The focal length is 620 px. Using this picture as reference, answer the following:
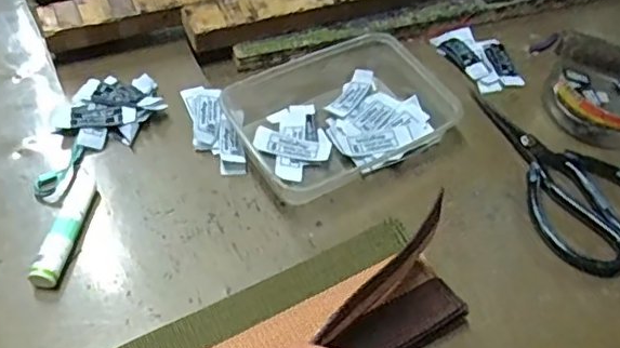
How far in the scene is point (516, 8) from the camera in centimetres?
63.9

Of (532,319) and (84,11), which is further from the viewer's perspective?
(84,11)

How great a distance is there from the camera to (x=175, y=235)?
17.35 inches

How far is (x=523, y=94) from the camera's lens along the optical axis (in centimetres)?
56.2

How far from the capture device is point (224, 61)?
0.549 meters

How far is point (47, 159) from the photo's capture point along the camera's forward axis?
46.1 cm

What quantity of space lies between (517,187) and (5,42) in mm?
451

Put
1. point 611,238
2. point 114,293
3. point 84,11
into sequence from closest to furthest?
point 114,293
point 611,238
point 84,11

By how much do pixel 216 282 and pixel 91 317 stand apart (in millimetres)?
82

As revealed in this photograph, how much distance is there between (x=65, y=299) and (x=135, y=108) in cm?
16.1

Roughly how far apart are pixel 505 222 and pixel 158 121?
0.285 m

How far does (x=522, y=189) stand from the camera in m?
0.490

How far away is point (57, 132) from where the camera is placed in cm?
47.4

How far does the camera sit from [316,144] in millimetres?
492

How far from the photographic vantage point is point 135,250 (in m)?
0.430

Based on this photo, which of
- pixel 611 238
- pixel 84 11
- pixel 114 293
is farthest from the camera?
pixel 84 11

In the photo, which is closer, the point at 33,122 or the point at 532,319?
the point at 532,319

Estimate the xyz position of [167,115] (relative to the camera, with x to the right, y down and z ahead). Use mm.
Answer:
(-117, -48, 504)

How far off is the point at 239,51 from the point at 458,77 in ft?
0.654

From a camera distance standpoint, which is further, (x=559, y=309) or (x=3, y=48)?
(x=3, y=48)

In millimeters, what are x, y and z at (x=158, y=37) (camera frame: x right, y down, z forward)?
(-140, -126, 565)

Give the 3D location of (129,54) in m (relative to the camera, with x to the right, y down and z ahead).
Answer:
(-0.164, -0.108, 0.555)

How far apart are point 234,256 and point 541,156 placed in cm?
26.2
